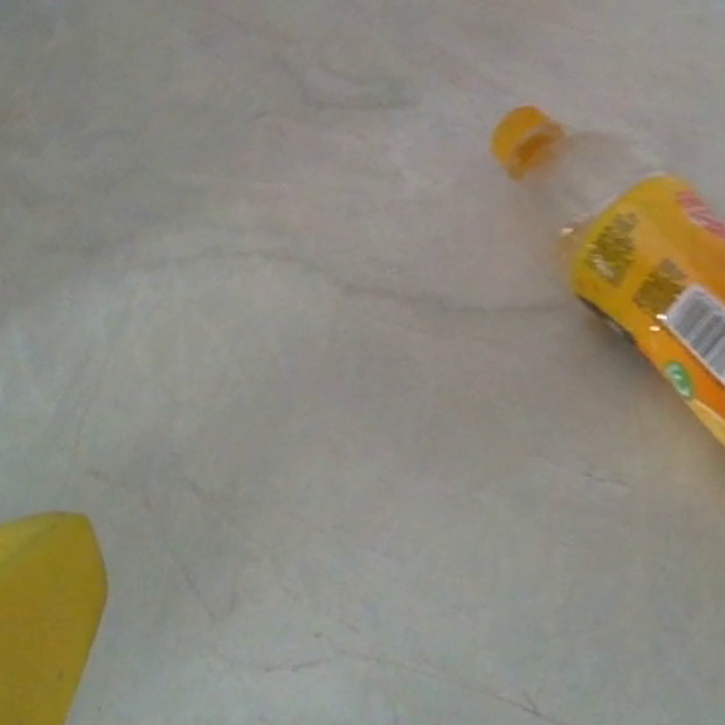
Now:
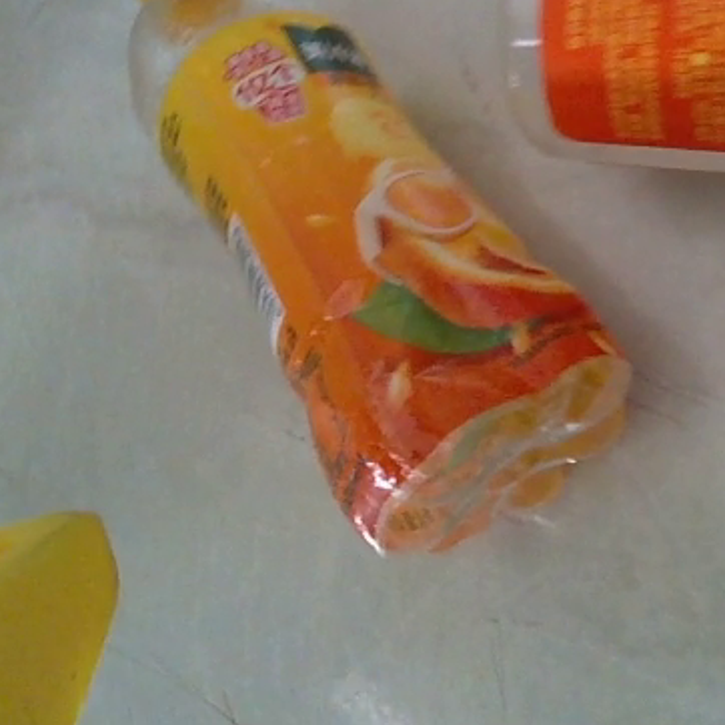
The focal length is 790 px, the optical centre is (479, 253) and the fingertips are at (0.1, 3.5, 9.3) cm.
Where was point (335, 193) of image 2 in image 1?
out of view
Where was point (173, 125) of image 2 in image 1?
[628, 220]
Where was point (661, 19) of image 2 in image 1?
out of view
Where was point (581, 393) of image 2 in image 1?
out of view
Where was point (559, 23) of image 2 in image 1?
out of view
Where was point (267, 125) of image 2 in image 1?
[717, 238]
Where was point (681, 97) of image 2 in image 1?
out of view
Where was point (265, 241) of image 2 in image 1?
out of view
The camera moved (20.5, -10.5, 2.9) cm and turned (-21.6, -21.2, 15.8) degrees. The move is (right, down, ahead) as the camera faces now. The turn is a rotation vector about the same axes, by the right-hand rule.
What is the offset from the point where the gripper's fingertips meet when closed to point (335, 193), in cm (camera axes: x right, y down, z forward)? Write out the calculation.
In image 1: out of view, so can't triangulate
Estimated depth ≈ 16.4 cm
Right of the camera = (x − centre x) × depth ÷ focal length = (335 − 479) × 16.4 ÷ 790 = -3.0 cm
Down from the camera = (y − centre y) × depth ÷ focal length = (193 − 253) × 16.4 ÷ 790 = -1.2 cm
From the fingertips = (right, down, depth) − fingertips = (-3.0, -1.2, 16.4) − (0.1, 3.5, 9.3) = (-3.1, -4.7, 7.1) cm
Would the fingertips close on that exact spot? no
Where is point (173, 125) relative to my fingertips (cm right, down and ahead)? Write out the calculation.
In image 1: (628, 220)
Lens distortion: small
Corrected for the turn = (628, 220) rotated by (21.6, 21.2, -15.8) degrees = (940, -233)
Parallax in x = 940 − 173 = 767 px
Pixels from centre = 940 − 479 = 461 px
Depth = (focal length × move right − pixels from centre × move ahead) ÷ parallax = (790 × 20.5 − 461 × 2.9) ÷ 767 = (16195 − 1336.9) ÷ 767 = 14858.1 ÷ 767 = 19.4 cm
Right of the camera = (x − centre x) × depth ÷ focal length = (173 − 479) × 19.4 ÷ 790 = -7.5 cm
Down from the camera = (y − centre y) × depth ÷ focal length = (125 − 253) × 19.4 ÷ 790 = -3.1 cm
From the fingertips = (right, down, depth) − fingertips = (-7.5, -3.1, 19.4) − (0.1, 3.5, 9.3) = (-7.6, -6.6, 10.1) cm
Would the fingertips close on that exact spot? no
